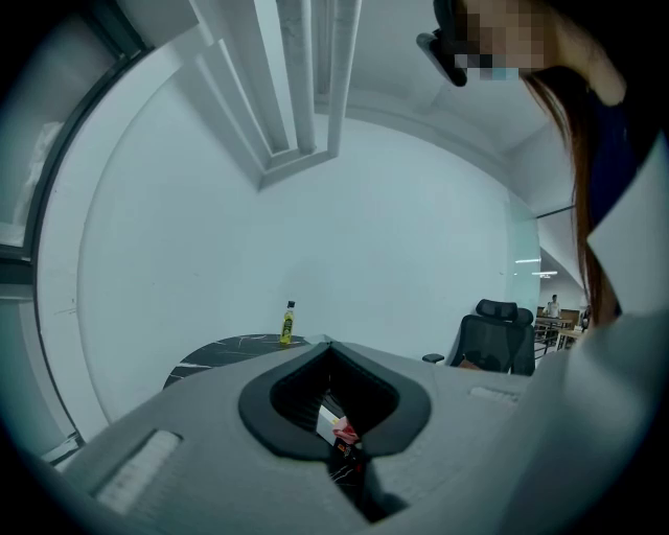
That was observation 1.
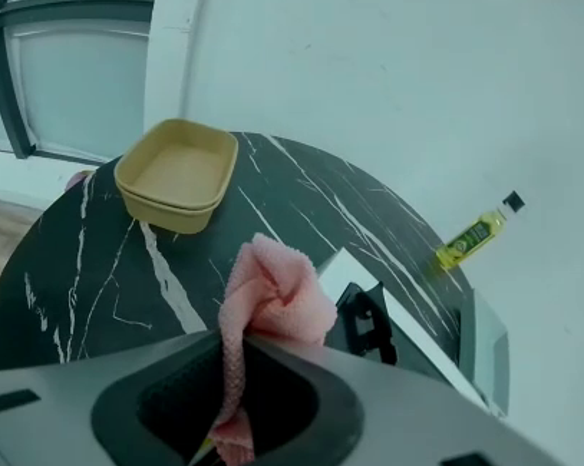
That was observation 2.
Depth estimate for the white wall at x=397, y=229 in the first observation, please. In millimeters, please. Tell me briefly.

1101 mm.

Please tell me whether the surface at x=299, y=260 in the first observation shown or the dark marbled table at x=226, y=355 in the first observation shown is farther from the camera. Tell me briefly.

The surface at x=299, y=260 in the first observation shown sits farther back.

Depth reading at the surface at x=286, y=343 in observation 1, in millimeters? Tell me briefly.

722 mm from the camera.

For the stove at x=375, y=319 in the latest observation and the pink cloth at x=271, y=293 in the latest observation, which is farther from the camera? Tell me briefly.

It's the stove.

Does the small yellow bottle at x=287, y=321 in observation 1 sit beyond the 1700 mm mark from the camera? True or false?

False

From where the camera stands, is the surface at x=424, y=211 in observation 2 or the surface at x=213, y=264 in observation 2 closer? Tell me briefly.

The surface at x=213, y=264 in observation 2 is closest.

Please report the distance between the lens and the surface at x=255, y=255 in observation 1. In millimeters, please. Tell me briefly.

That's 1060 mm.

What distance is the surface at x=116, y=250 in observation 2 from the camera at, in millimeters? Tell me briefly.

Estimated at 172 mm.

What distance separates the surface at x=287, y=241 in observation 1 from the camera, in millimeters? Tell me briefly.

Close to 1073 mm.

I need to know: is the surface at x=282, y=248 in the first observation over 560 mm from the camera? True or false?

True

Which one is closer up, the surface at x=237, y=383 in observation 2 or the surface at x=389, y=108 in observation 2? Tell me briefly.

The surface at x=237, y=383 in observation 2, by the look of it.

